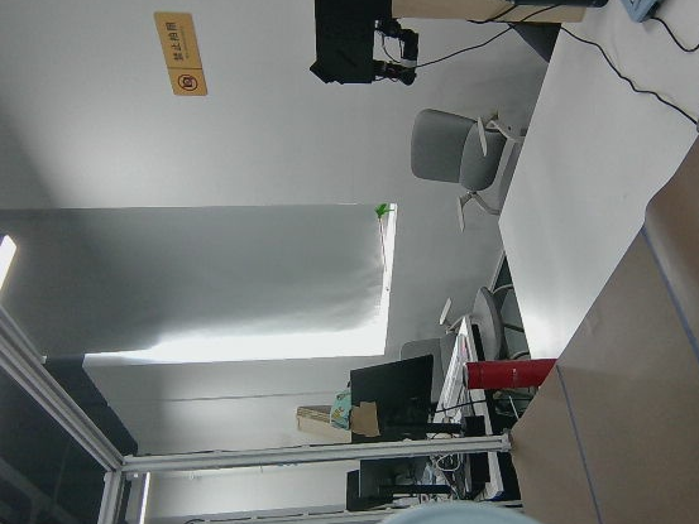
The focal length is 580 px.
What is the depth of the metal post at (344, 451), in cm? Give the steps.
Real size ~ 89.7 cm
Edge pixels: (122, 465), (510, 442)
Size in pixels = sqrt((510 - 122)**2 + (465 - 442)**2) = 389 px
Depth = focal length * real size / size in pixels = 580 * 89.7 / 389 = 133.7 cm
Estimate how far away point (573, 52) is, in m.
1.25
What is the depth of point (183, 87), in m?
2.75
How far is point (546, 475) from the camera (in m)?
1.20
